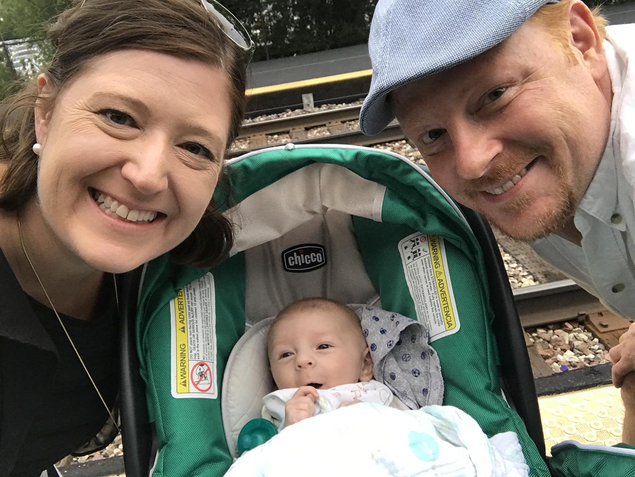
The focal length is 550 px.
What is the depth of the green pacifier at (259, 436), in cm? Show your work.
Edge pixels: (237, 448), (277, 428)
Real size ≈ 4.5 cm
Size in pixels = sqrt((277 - 237)^2 + (448 - 428)^2) = 45 px
Depth = focal length * real size / size in pixels = 550 * 4.5 / 45 = 55.0 cm
